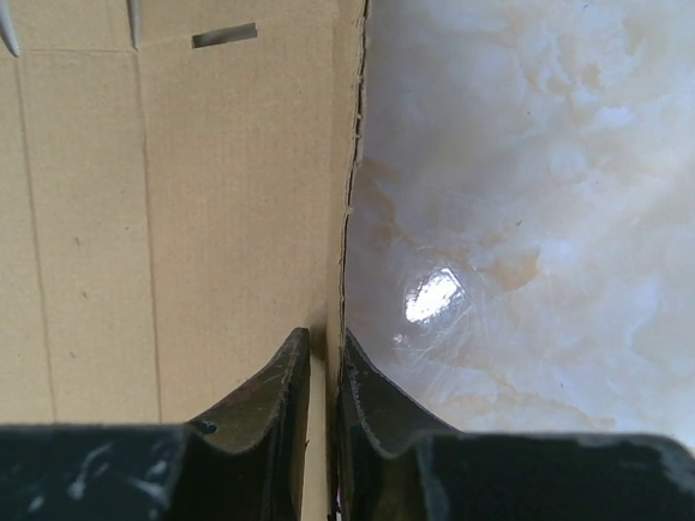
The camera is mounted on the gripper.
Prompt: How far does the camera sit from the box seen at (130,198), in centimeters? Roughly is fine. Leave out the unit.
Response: 18

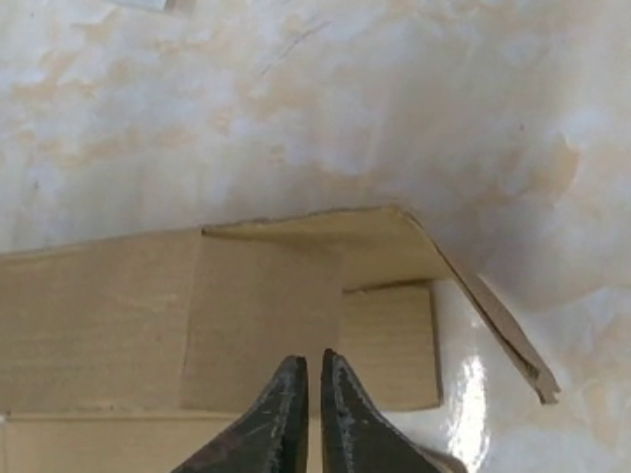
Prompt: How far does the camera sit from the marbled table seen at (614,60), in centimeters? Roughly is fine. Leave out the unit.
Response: 23

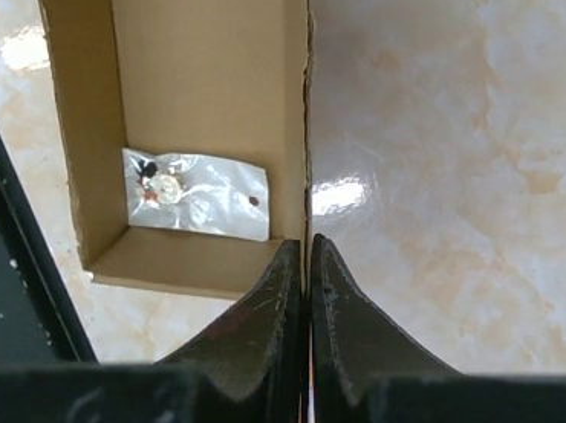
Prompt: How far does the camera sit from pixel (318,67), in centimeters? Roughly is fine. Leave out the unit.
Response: 31

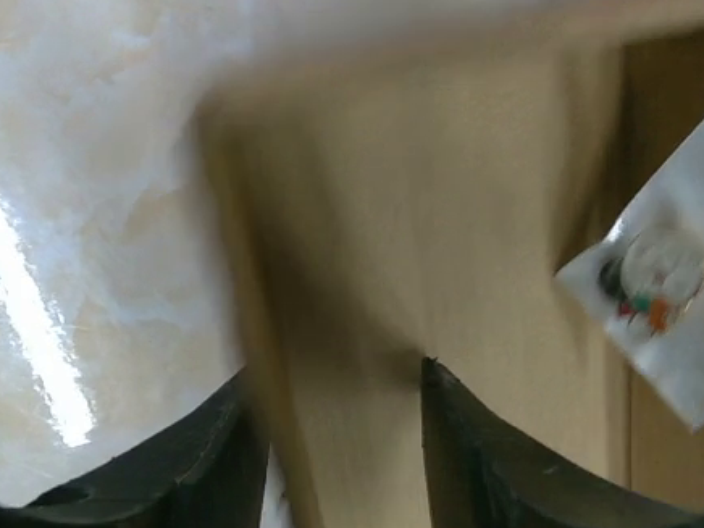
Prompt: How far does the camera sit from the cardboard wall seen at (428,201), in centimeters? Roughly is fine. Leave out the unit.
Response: 15

